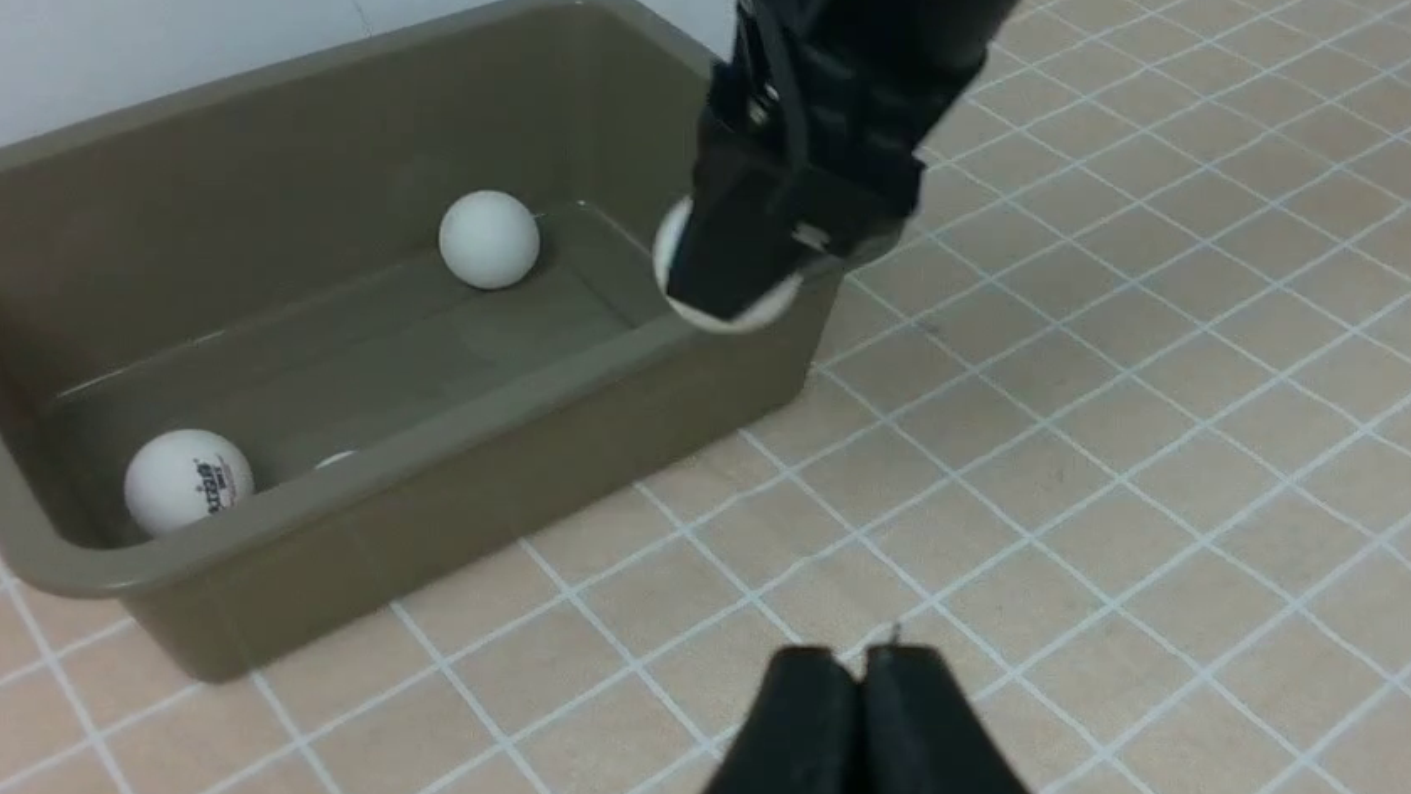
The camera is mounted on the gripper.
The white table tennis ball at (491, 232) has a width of 4.0 centimeters.
